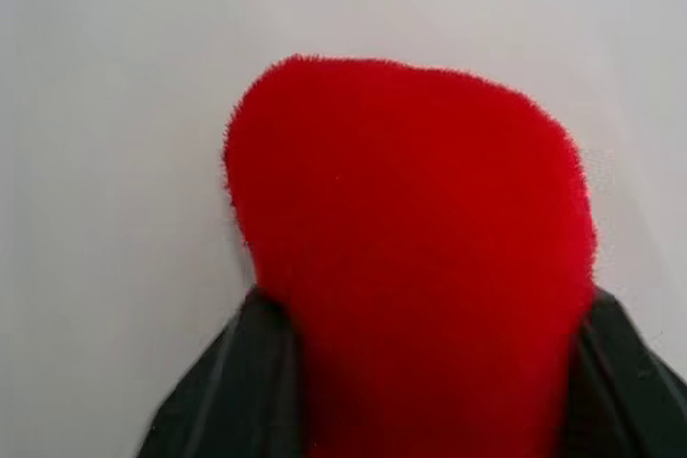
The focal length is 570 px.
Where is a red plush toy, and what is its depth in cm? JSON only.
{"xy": [410, 202], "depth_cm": 6.9}
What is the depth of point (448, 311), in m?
0.06
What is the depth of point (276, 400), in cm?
6.0
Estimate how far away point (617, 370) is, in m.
0.06
